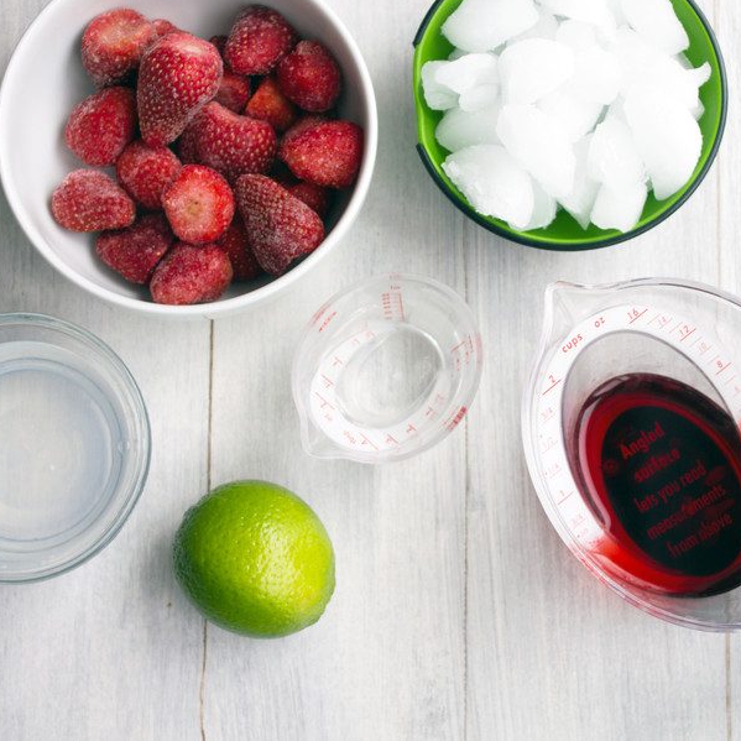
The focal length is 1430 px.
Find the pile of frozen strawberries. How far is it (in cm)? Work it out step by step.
Position in the image: (205, 152)
Edges: (66, 228), (340, 73)
Size in pixels = sqrt((340 - 66)^2 + (228 - 73)^2) = 315 px
True size: about 11.4 cm
Depth = focal length * true size / size in pixels = 1430 * 11.4 / 315 = 51.8 cm
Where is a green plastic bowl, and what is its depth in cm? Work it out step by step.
Position in the image: (694, 55)
Edges: (423, 19), (713, 161)
Size in pixels = sqrt((713 - 423)^2 + (161 - 19)^2) = 323 px
True size: about 12.0 cm
Depth = focal length * true size / size in pixels = 1430 * 12.0 / 323 = 53.1 cm
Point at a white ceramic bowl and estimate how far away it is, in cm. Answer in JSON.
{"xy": [63, 85], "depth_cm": 53.0}
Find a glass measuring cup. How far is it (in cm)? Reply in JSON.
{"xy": [704, 473], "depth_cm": 52.6}
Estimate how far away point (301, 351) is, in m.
0.550
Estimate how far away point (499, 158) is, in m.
0.520
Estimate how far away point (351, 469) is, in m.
0.555
